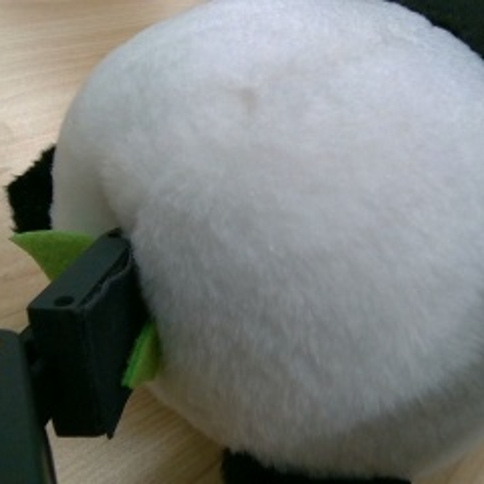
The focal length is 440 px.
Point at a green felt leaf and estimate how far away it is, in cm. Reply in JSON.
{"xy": [144, 366], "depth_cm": 7.8}
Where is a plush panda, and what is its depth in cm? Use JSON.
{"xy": [323, 148], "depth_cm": 7.4}
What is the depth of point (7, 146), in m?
0.20
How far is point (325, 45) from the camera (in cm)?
8.3
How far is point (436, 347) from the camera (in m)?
0.07
